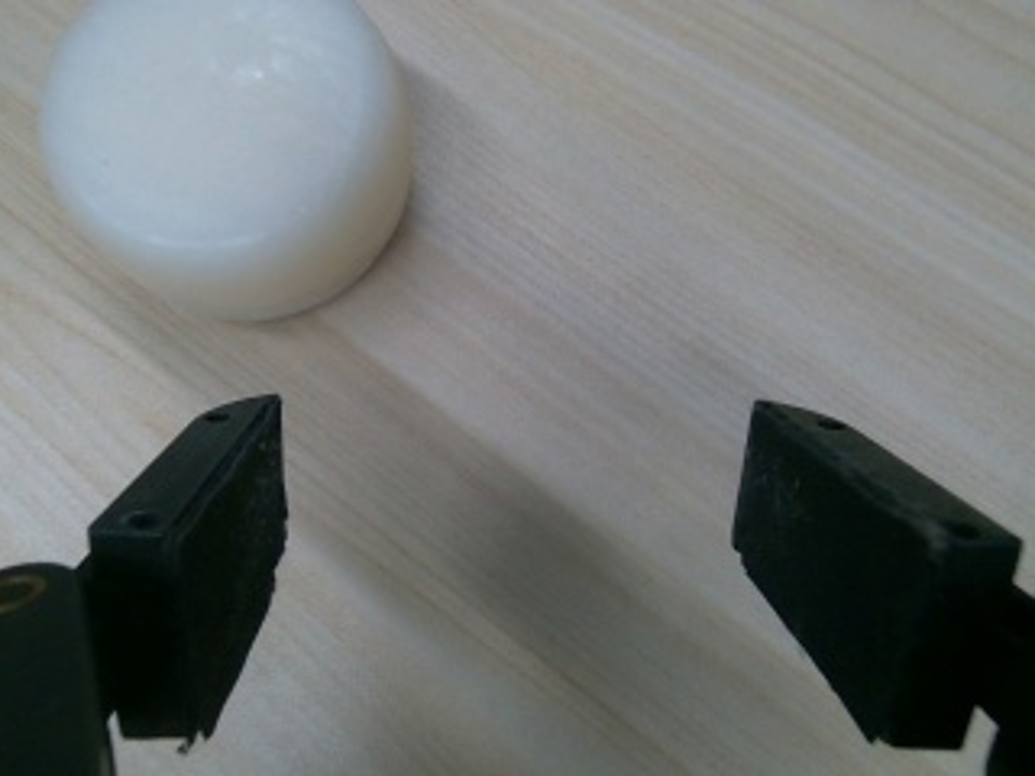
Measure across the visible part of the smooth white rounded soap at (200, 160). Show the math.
Actual span ≈ 6.2 cm
Endpoints: (46, 160), (409, 160)
Span in pixels = 409 − 46 = 363 px
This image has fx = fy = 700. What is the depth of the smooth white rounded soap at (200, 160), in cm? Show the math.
Depth = focal length × actual span / span in pixels = 700 × 6.2 / 363 = 12.0 cm
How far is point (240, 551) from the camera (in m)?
0.08
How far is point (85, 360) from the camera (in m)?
0.15
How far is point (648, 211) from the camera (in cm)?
15.1
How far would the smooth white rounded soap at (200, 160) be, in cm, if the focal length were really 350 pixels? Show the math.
Depth = focal length × actual span / span in pixels = 350 × 6.2 / 363 = 6.0 cm
